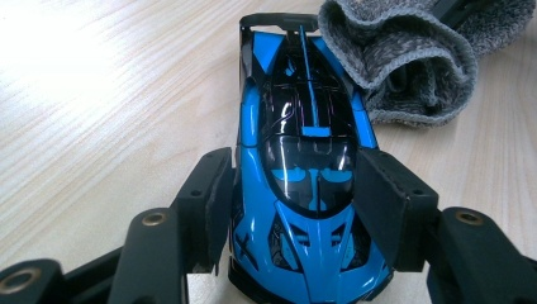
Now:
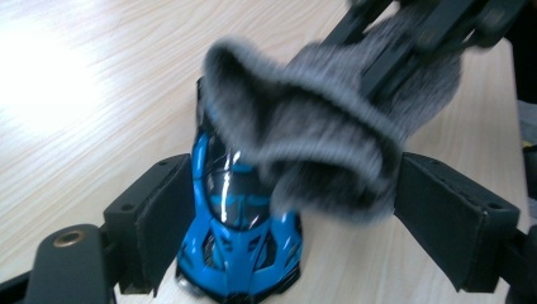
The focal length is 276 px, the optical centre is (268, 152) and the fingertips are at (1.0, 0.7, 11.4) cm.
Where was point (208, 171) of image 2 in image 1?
[265, 138]
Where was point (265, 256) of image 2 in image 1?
[353, 252]
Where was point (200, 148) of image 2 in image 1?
[251, 108]
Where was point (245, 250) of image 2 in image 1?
[327, 243]
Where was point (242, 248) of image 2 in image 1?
[323, 241]
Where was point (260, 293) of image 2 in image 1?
[351, 301]
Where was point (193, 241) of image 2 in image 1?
[254, 231]
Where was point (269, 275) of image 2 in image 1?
[361, 278]
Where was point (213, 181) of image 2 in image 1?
[273, 151]
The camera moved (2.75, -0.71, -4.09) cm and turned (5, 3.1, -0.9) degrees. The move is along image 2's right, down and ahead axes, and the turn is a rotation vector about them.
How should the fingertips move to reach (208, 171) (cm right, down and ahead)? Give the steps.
In image 1: (265, 138)
Lens distortion: small
Without the rotation = (265, 138) rotated by (-5, -3.1, 0.9) degrees = (250, 162)
Shift in x = 250 - 208 = 42 px
Pixels from centre = 250 - 268 = -18 px
Depth = (focal length * move right - pixels from centre * move ahead) / shift = (276 * 2.75 - (-18) * (-4.09)) / 42 = (759 - 73.62) / 42 = 685.38 / 42 = 16.3 cm
Right of the camera = (x - centre x) * depth / focal length = (208 - 268) * 16.3 / 276 = -3.5 cm
Down from the camera = (y - centre y) * depth / focal length = (171 - 152) * 16.3 / 276 = 1.1 cm
Offset = (right, down, depth) - fingertips = (-3.5, 1.1, 16.3) - (1.0, 0.7, 11.4) = (-4.5, 0.4, 4.9) cm
Between the fingers? no
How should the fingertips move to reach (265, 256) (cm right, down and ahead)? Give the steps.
In image 1: (353, 252)
Lens distortion: small
Without the rotation = (353, 252) rotated by (-5, -3.1, 0.9) degrees = (338, 280)
Shift in x = 338 - 265 = 73 px
Pixels from centre = 338 - 268 = 70 px
Depth = (focal length * move right - pixels from centre * move ahead) / shift = (276 * 2.75 - 70 * (-4.09)) / 73 = (759 - (-286.3)) / 73 = 1045.3 / 73 = 14.3 cm
Right of the camera = (x - centre x) * depth / focal length = (265 - 268) * 14.3 / 276 = -0.2 cm
Down from the camera = (y - centre y) * depth / focal length = (256 - 152) * 14.3 / 276 = 5.4 cm
Offset = (right, down, depth) - fingertips = (-0.2, 5.4, 14.3) - (1.0, 0.7, 11.4) = (-1.2, 4.7, 2.9) cm
Between the fingers? no
